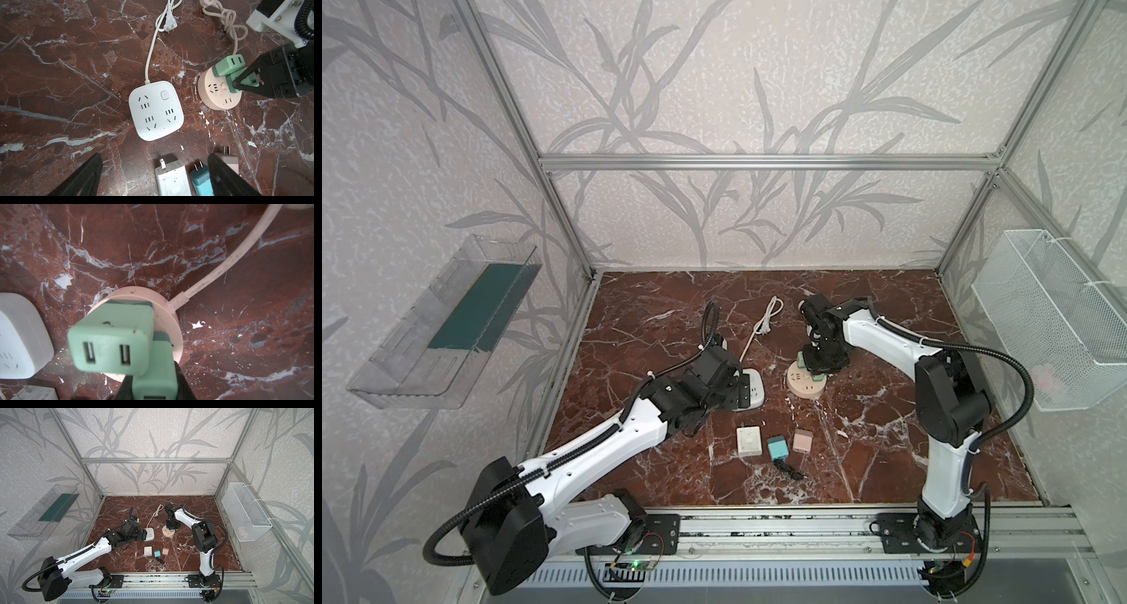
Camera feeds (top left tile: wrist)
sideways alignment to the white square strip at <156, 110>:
right: 0.3cm
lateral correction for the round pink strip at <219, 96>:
right: 14.5cm
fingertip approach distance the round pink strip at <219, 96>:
16.0cm
